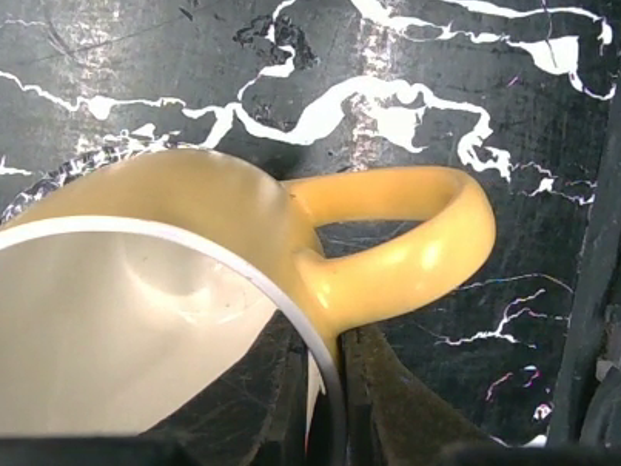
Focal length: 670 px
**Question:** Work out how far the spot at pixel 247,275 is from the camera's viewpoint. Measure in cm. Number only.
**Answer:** 11.2

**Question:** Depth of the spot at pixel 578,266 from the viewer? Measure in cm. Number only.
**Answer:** 24.8

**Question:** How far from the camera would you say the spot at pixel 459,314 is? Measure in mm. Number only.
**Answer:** 245

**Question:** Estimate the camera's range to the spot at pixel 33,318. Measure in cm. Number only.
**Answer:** 14.9

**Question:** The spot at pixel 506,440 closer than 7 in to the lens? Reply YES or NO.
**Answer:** NO

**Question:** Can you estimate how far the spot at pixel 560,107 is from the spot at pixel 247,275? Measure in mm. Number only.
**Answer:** 167

